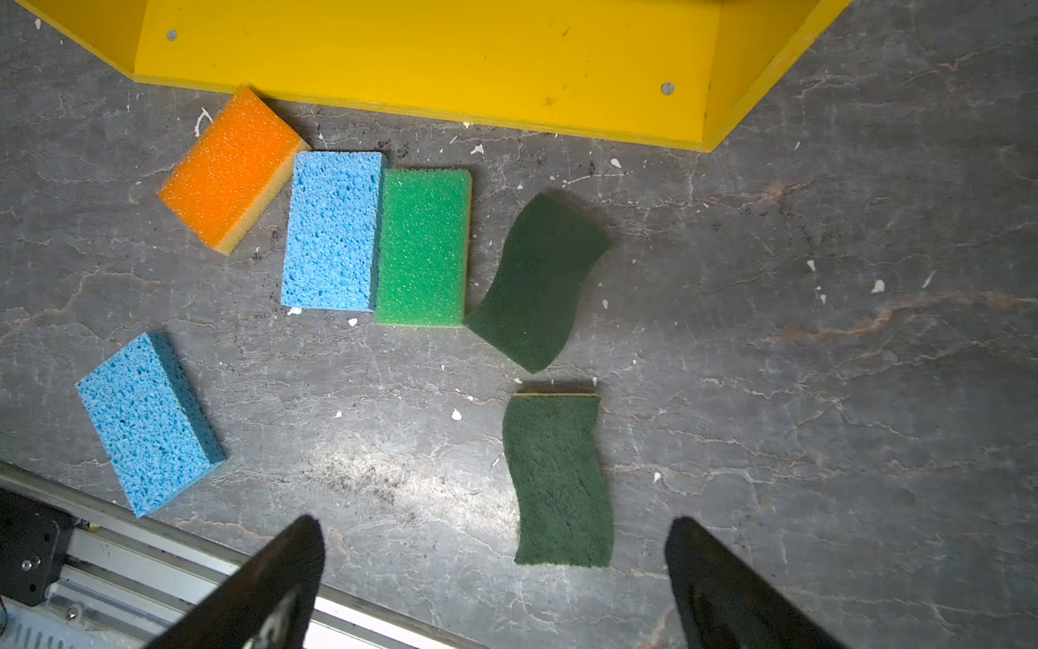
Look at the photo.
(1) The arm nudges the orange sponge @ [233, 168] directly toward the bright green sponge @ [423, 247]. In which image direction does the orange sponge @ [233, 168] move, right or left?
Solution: Right
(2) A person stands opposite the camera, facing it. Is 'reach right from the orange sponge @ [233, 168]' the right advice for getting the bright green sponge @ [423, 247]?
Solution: No
